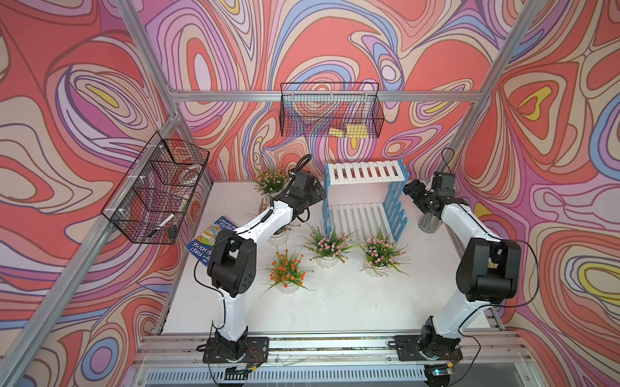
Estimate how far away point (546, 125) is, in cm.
67.2
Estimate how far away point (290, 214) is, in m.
0.652
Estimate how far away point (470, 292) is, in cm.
49.7
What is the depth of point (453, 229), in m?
0.627
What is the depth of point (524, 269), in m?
0.744
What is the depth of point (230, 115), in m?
0.993
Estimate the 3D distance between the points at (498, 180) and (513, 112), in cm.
22.7
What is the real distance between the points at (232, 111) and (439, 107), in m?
0.863
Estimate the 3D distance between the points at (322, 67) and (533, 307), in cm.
104.1
